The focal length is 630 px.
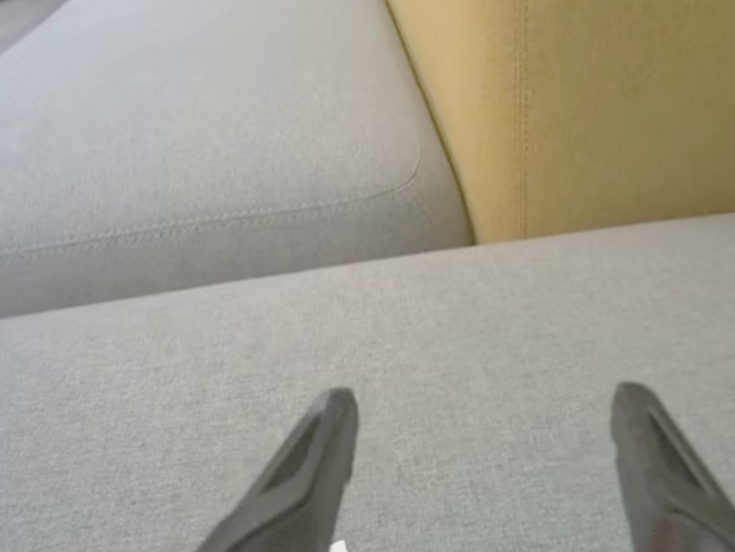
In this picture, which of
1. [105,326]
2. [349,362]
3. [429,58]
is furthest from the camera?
[429,58]

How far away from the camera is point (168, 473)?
24.4cm

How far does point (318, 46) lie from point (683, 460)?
777 millimetres

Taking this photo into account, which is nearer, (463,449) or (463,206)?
(463,449)

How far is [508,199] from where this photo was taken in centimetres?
49.3

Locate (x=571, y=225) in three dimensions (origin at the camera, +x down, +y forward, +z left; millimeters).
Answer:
(-40, 473, -155)

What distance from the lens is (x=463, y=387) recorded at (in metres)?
0.259

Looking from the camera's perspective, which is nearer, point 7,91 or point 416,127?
point 416,127

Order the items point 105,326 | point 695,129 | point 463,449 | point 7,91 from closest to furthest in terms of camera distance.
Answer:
point 463,449 < point 105,326 < point 695,129 < point 7,91

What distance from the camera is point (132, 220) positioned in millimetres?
532

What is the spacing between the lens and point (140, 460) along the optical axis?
0.253 metres

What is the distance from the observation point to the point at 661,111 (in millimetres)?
420

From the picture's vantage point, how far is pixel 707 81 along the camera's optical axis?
0.408 meters

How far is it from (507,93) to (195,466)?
0.325 m

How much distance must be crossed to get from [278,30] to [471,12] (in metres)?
0.456

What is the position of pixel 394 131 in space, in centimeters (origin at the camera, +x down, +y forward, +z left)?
(-13.1, 60.5, -2.7)

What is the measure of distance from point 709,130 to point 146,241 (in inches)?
16.78

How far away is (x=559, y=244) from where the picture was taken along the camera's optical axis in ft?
1.230

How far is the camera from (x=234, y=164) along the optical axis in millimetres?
553

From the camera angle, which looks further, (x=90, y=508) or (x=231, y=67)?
(x=231, y=67)

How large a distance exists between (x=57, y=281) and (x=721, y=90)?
0.505m

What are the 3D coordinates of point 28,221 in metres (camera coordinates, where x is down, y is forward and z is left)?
(-0.040, 0.542, 0.258)

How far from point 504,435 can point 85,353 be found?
8.33 inches
